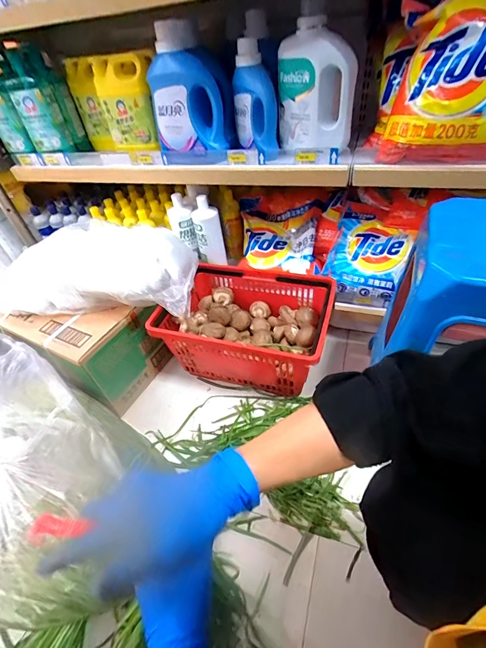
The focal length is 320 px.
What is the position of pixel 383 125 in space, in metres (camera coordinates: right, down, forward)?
(0.324, -0.458, 0.747)

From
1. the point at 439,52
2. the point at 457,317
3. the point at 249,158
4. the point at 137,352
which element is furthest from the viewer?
the point at 137,352

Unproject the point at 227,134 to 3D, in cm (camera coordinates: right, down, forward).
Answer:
(-3.9, -48.5, 83.1)

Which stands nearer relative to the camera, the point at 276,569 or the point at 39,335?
the point at 276,569

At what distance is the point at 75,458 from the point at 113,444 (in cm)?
6.9

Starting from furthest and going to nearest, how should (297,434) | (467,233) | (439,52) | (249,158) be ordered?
(249,158)
(439,52)
(467,233)
(297,434)

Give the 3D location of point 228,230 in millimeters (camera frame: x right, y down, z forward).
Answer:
(-47, -297, 1035)

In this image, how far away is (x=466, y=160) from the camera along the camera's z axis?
0.642 meters

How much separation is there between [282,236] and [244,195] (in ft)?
0.607

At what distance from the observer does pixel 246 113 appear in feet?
2.445

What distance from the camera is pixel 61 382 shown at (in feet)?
2.238

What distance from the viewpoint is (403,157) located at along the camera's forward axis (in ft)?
2.262

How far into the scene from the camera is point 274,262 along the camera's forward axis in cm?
92.8

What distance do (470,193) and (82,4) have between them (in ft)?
2.919

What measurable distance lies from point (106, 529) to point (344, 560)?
1.412ft

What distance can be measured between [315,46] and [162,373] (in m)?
0.843

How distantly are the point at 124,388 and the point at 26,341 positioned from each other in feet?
0.844

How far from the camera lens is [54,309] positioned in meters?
0.802

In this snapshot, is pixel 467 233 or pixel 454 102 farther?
pixel 454 102

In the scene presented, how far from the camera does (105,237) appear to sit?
33.41 inches

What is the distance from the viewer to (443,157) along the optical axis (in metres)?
0.660

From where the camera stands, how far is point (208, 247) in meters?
0.923

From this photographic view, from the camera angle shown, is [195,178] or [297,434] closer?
[297,434]
